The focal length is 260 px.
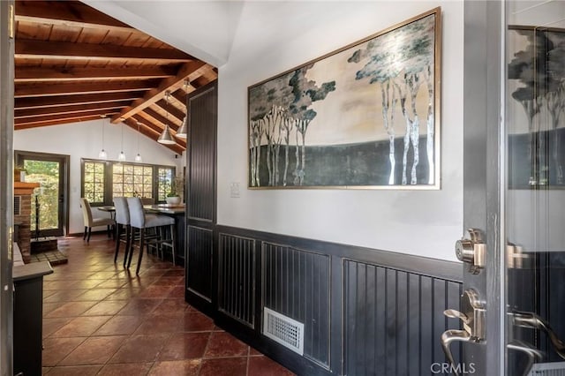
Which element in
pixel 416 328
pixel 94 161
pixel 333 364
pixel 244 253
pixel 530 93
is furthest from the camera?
pixel 94 161

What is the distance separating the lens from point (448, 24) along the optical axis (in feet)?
3.66

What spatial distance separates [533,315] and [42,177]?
8.49 m

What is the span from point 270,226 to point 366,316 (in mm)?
868

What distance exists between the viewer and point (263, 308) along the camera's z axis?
1.96m

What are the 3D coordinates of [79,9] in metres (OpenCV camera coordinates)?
(-1.93, -1.70, 2.44)

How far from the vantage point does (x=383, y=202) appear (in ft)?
4.34

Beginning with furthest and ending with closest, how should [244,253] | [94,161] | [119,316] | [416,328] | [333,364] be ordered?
[94,161]
[119,316]
[244,253]
[333,364]
[416,328]

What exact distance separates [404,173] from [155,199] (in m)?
8.89

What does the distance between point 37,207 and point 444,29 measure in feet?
25.9

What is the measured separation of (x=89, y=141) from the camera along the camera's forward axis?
7.00 m

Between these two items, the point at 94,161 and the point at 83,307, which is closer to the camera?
the point at 83,307

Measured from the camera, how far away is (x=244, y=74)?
2137 millimetres

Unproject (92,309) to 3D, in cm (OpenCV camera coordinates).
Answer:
(-200, 128, 269)

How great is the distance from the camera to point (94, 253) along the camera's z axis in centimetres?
501

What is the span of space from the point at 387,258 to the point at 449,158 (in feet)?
1.84

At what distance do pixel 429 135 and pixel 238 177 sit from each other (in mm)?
1465

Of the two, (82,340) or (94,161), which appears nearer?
(82,340)

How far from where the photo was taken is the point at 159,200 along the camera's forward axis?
8.78m

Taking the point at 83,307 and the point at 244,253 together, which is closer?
the point at 244,253

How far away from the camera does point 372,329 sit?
136 cm

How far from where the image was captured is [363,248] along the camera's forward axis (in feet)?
4.60

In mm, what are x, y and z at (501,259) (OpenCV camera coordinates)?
(469, 152, 547)
